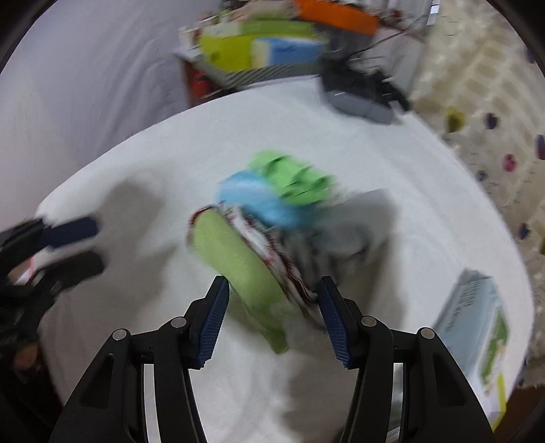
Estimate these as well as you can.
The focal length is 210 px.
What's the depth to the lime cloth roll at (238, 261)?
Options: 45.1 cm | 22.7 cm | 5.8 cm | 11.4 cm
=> 11.4 cm
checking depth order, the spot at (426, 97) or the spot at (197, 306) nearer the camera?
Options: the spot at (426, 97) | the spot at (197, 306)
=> the spot at (197, 306)
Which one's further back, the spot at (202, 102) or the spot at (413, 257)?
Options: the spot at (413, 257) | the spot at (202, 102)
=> the spot at (202, 102)
